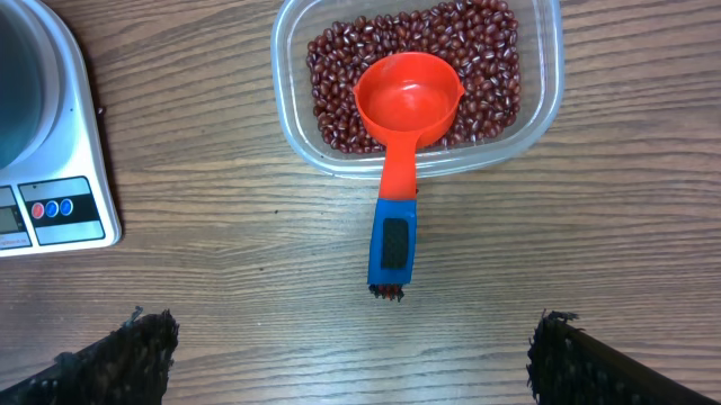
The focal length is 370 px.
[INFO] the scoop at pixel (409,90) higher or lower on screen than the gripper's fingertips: higher
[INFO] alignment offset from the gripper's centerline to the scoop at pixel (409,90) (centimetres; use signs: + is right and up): (3, 4)
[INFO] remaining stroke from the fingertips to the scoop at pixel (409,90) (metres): 0.18
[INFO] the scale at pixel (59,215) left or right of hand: left
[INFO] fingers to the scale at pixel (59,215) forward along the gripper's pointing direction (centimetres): 20
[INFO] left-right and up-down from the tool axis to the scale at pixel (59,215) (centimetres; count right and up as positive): (-26, -7)
